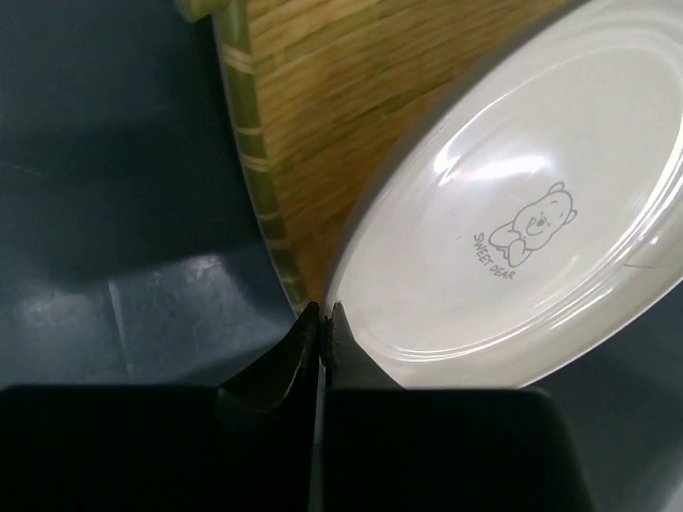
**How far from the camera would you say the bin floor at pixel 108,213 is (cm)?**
12.9 centimeters

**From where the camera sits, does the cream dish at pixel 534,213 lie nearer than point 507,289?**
yes

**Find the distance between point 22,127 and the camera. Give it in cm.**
10.7 centimeters

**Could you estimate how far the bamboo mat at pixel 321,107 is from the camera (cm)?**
14.6 centimeters

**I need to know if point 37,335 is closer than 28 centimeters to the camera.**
yes

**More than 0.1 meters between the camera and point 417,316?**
yes

